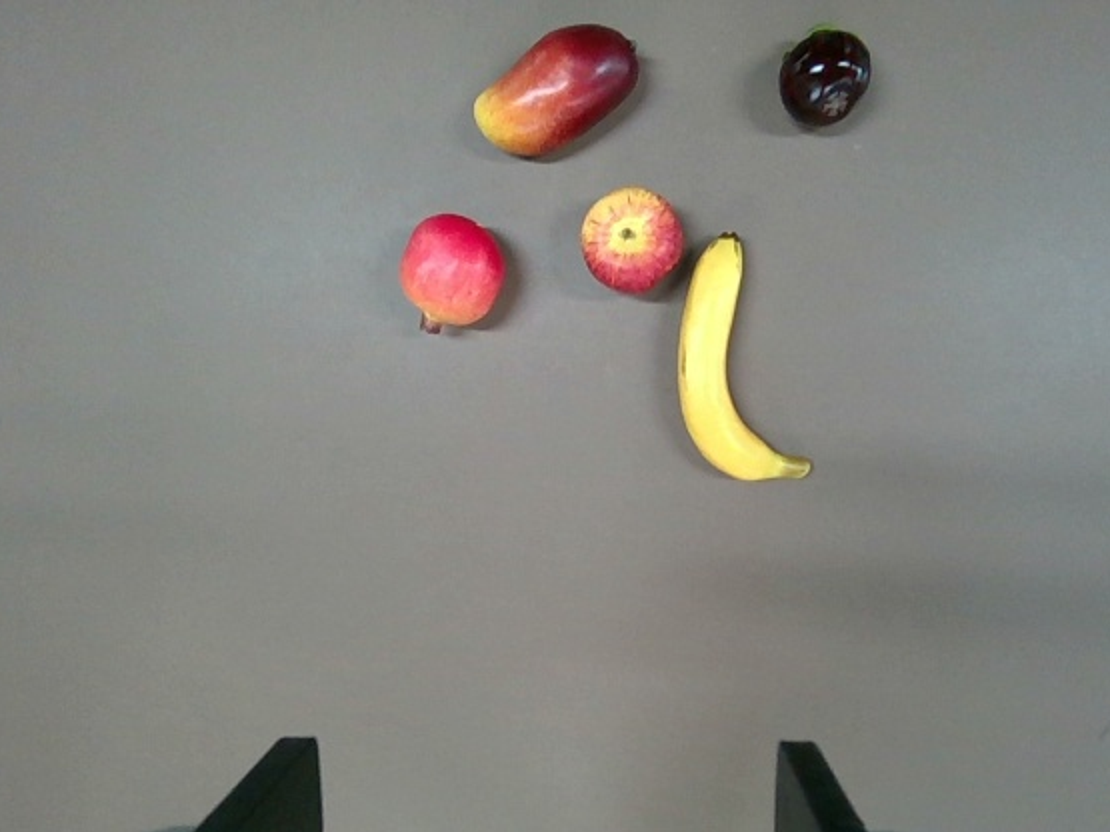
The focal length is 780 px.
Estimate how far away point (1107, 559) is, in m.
0.60
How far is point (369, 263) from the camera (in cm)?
62.3
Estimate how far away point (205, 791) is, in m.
0.73
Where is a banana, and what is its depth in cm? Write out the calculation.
Position in the image: (711, 369)
Edges: (694, 272), (759, 480)
Size in the image = √((759 - 694)² + (480 - 272)²) = 218 px
Real size ≈ 16.4 cm
Distance from the camera = focal length · real size / size in the image = 780 · 16.4 / 218 = 58.7 cm
